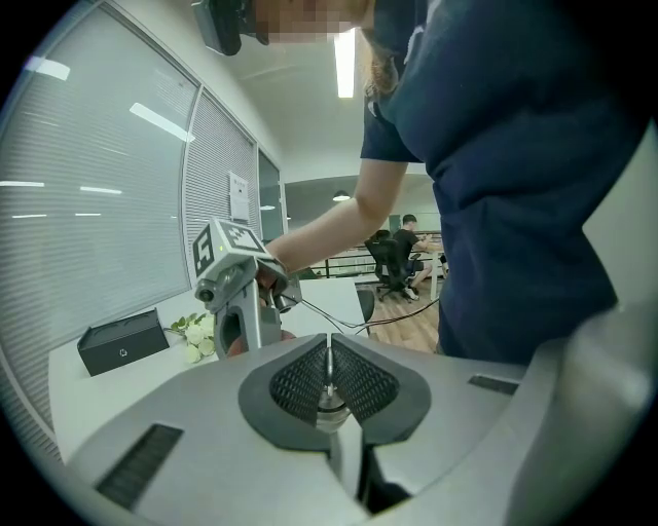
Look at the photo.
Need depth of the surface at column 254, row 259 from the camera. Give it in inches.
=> It's roughly 6.1 in from the lens.
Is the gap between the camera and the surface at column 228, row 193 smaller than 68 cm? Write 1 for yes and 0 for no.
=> 0
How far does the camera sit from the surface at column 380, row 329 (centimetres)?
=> I'd estimate 147.0 cm.
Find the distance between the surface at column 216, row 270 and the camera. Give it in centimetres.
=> About 14.6 cm from the camera.
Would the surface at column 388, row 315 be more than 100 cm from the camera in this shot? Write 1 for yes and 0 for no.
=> 1
